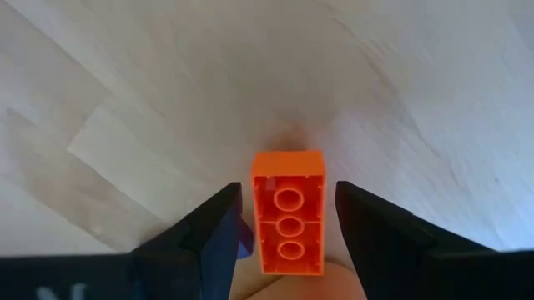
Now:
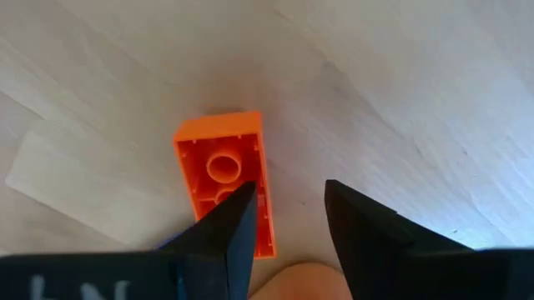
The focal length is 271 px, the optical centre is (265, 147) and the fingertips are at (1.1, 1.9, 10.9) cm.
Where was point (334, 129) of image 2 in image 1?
[379, 144]
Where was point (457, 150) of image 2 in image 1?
[488, 176]
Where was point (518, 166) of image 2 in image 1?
out of view
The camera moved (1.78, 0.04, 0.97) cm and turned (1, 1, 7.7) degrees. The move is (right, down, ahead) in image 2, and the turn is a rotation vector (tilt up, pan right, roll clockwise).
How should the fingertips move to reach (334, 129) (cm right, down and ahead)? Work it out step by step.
Same point in image 1: (379, 144)
Lens distortion: small
Corrected for the turn = (379, 144) rotated by (-1, -1, -7.7) degrees = (372, 134)
Disparity in x = 372 − 334 = 38 px
Pixels from centre = 372 − 265 = 107 px
Depth = (focal length × move right − pixels from centre × move ahead) / disparity = (271 × 1.78 − 107 × 0.97) / 38 = (482.38 − 103.79) / 38 = 378.59 / 38 = 10.0 cm
Right of the camera = (x − centre x) × depth / focal length = (334 − 265) × 10.0 / 271 = 2.5 cm
Down from the camera = (y − centre y) × depth / focal length = (129 − 147) × 10.0 / 271 = -0.7 cm
From the fingertips = (right, down, depth) − fingertips = (2.5, -0.7, 10.0) − (1.1, 1.9, 10.9) = (1.4, -2.6, -0.9) cm
Between the fingers? no
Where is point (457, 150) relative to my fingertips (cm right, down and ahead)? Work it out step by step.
Same point in image 1: (488, 176)
Lens distortion: small
Corrected for the turn = (488, 176) rotated by (-1, -1, -7.7) degrees = (483, 151)
Disparity in x = 483 − 457 = 26 px
Pixels from centre = 483 − 265 = 218 px
Depth = (focal length × move right − pixels from centre × move ahead) / disparity = (271 × 1.78 − 218 × 0.97) / 26 = (482.38 − 211.46) / 26 = 270.92 / 26 = 10.4 cm
Right of the camera = (x − centre x) × depth / focal length = (457 − 265) × 10.4 / 271 = 7.4 cm
Down from the camera = (y − centre y) × depth / focal length = (150 − 147) × 10.4 / 271 = 0.1 cm
From the fingertips = (right, down, depth) − fingertips = (7.4, 0.1, 10.4) − (1.1, 1.9, 10.9) = (6.3, -1.8, -0.5) cm
Between the fingers? no
